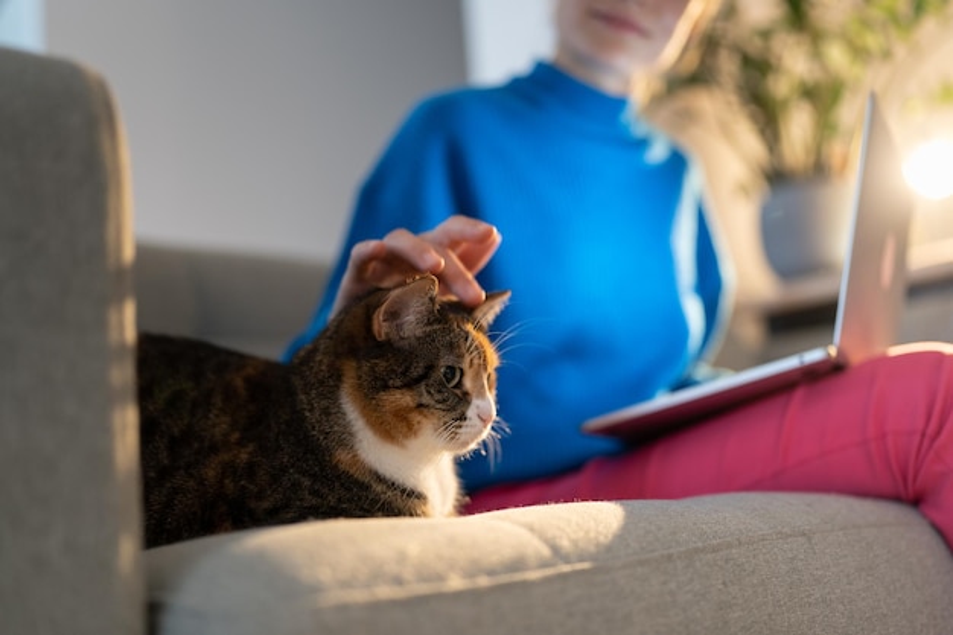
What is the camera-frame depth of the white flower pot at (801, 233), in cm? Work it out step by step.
Edges: (807, 179), (806, 274)
True span parallel to the image plane ≈ 23.4 cm
Span in pixels = √((807 - 806)² + (274 - 179)²) = 95 px
Focal length ≈ 940 px
Depth = focal length · true span / span in pixels = 940 · 23.4 / 95 = 231.5 cm
